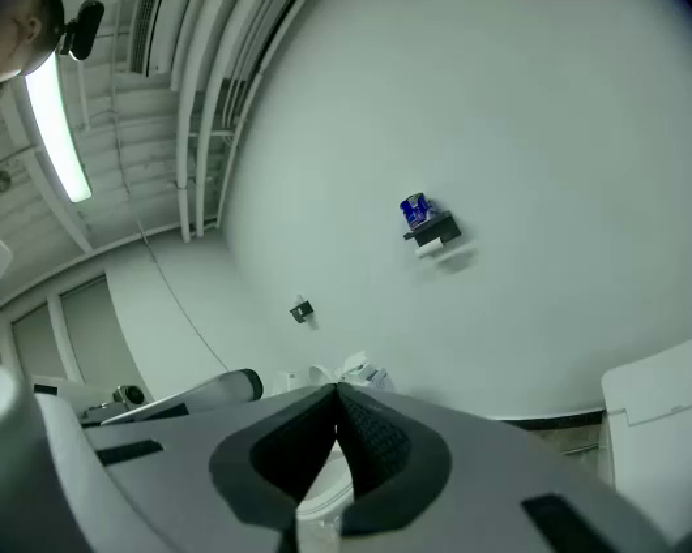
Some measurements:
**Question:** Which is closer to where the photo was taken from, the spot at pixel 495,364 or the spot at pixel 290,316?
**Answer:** The spot at pixel 495,364.

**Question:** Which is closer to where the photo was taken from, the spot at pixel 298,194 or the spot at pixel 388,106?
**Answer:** The spot at pixel 388,106.

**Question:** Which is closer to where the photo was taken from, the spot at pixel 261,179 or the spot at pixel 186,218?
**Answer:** The spot at pixel 261,179.

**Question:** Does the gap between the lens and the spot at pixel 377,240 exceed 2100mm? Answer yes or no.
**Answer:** No.

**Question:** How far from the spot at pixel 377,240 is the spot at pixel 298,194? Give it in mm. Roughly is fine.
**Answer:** 606mm.

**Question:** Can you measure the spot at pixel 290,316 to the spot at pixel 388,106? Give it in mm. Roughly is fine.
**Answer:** 1701mm.

